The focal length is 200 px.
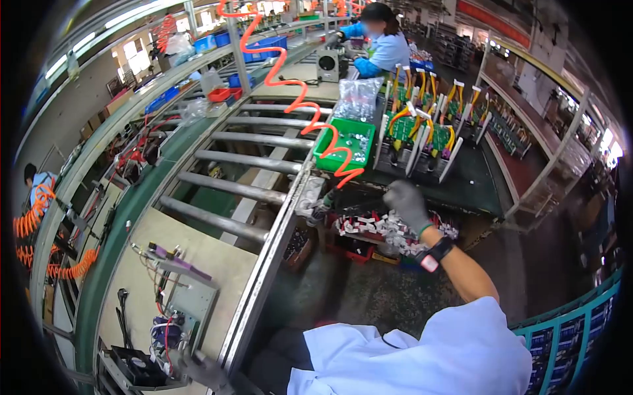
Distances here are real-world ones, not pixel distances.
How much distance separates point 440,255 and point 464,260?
6.0 centimetres

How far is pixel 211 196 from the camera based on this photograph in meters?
1.28

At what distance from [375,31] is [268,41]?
5.316 ft

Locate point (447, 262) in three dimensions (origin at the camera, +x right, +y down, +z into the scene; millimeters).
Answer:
(277, 134, 371)

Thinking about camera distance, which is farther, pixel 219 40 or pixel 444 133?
pixel 219 40

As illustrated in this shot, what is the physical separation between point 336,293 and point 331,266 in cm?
17.7

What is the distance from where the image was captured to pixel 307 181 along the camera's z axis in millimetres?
693

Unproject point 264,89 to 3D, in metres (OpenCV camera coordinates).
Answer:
(-0.400, -0.781, 1.221)

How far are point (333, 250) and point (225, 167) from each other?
1271 mm

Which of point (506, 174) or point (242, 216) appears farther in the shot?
point (506, 174)

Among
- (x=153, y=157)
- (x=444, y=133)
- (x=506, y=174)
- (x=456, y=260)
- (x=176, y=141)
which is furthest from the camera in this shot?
(x=506, y=174)

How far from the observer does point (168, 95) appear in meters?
1.32

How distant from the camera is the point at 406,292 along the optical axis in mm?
1139

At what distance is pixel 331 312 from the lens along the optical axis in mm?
1071

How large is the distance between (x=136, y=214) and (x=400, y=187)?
1.02 m

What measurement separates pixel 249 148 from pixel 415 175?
146.7cm

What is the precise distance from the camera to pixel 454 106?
31.08 inches

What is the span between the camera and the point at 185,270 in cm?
35.0

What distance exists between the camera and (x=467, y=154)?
30.06 inches

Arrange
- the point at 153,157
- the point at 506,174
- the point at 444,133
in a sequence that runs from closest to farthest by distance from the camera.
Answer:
the point at 444,133, the point at 153,157, the point at 506,174

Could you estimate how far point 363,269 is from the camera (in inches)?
48.56

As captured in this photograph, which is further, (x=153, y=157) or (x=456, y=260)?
(x=153, y=157)

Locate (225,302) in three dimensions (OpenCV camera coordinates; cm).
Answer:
(-26.0, 27.3, 45.2)
